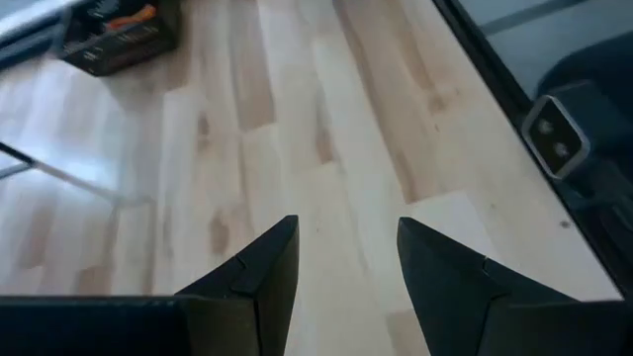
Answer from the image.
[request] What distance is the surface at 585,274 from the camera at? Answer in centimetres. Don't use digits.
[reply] Nineteen centimetres.
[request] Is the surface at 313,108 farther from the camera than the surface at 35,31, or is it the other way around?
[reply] The surface at 35,31.
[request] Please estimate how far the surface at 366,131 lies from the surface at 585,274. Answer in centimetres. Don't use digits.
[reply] Eighteen centimetres.
